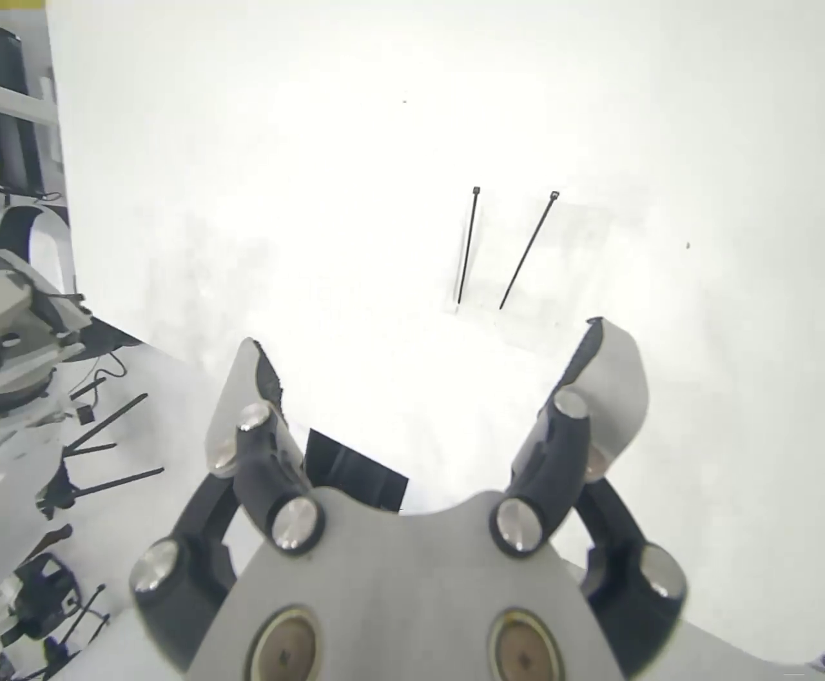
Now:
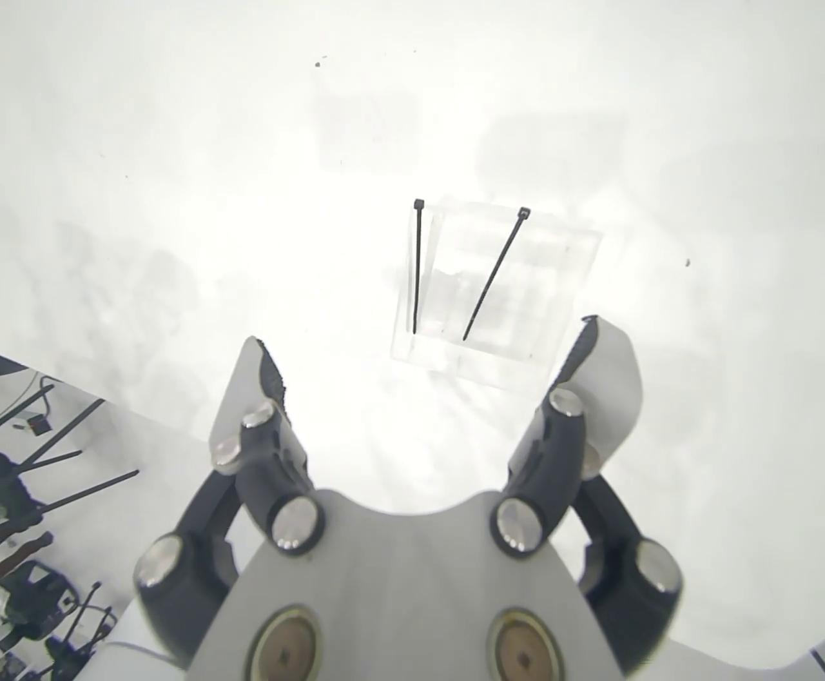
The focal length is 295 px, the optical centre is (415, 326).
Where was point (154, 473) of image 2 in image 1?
[178, 472]
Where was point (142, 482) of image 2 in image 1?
[164, 480]
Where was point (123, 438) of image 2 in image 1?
[156, 434]
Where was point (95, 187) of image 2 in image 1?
[218, 185]
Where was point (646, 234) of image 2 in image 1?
[655, 219]
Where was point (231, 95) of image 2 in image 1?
[336, 118]
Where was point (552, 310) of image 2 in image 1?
[577, 282]
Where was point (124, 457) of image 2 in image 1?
[154, 454]
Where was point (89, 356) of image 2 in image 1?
[178, 324]
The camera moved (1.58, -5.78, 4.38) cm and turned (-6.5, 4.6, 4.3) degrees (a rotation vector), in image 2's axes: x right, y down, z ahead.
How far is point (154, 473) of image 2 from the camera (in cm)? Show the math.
Same point in image 1: (178, 472)
Lens distortion: too large to triangulate
Depth ≈ 181.2 cm
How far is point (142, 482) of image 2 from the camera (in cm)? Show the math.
Same point in image 1: (164, 480)
Lens distortion: too large to triangulate
Depth ≈ 189.9 cm
